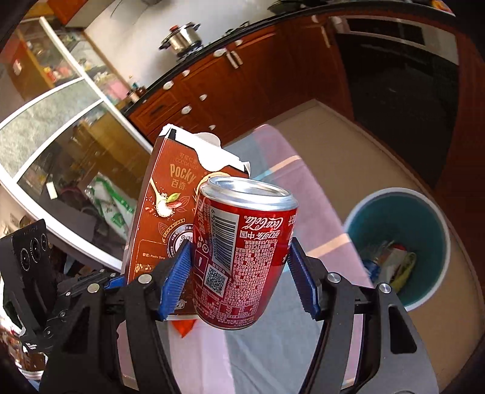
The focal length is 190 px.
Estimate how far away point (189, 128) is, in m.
1.25
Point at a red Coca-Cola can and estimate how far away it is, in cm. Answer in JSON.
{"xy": [239, 258], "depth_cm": 8.8}
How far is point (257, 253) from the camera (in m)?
0.09
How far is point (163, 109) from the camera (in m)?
1.11
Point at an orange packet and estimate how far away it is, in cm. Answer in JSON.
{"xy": [185, 327], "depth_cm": 25.2}
